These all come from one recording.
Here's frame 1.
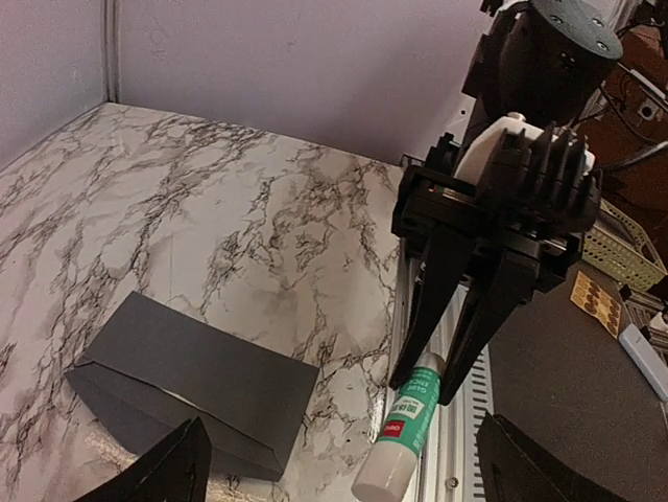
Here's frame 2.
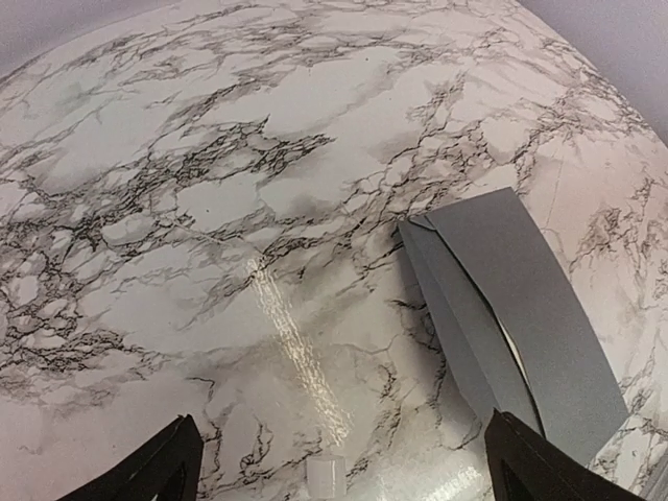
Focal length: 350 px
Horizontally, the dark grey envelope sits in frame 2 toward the right.
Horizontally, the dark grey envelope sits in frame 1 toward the left.
